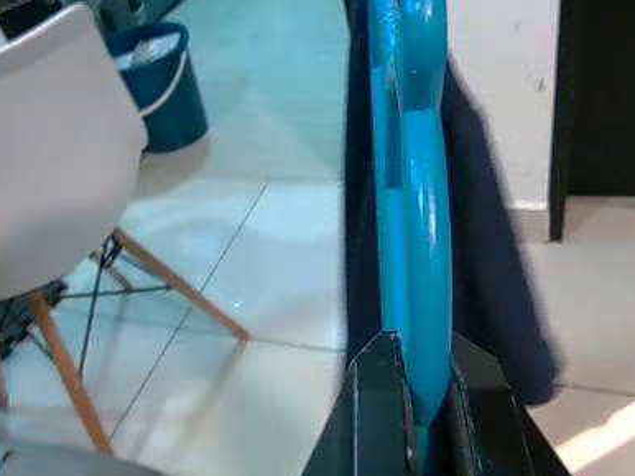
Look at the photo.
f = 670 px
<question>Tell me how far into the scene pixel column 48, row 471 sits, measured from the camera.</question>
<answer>Approximately 16.9 inches</answer>
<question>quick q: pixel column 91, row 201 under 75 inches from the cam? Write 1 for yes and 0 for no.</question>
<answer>1</answer>
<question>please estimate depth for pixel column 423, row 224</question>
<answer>Approximately 3.2 inches</answer>
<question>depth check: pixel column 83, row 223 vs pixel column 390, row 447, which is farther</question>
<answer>Pixel column 83, row 223</answer>
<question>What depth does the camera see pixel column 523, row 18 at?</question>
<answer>Approximately 39.2 inches</answer>
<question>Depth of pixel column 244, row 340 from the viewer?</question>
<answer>Approximately 51.4 inches</answer>
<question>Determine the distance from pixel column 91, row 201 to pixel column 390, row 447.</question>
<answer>Approximately 36.8 inches</answer>
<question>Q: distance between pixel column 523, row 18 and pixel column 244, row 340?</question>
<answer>Approximately 30.0 inches</answer>
